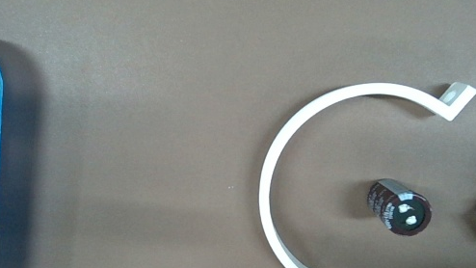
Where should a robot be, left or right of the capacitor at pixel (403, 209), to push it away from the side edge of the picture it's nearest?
Right
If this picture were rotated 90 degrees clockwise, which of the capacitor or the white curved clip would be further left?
The capacitor
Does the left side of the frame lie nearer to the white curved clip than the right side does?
No
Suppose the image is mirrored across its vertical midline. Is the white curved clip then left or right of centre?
Left
